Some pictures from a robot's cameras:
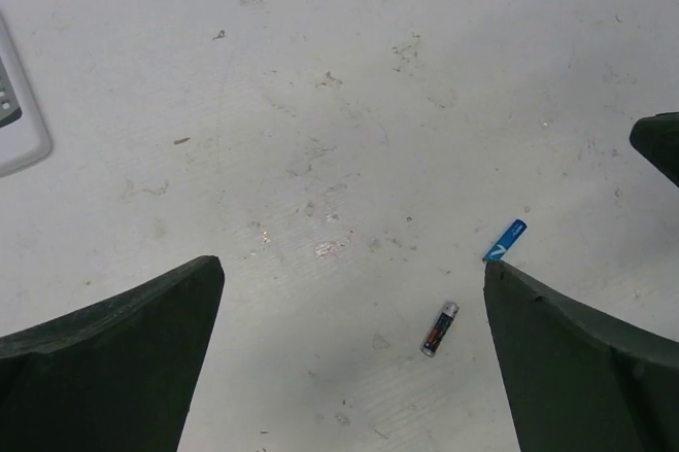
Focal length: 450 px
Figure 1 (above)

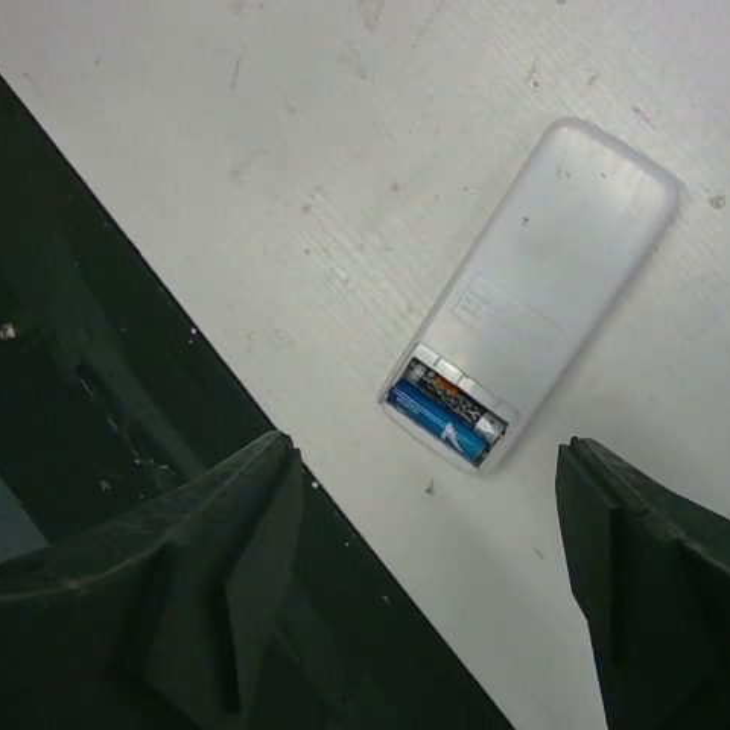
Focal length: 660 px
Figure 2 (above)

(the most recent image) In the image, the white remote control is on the right.
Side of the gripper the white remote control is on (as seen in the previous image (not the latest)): left
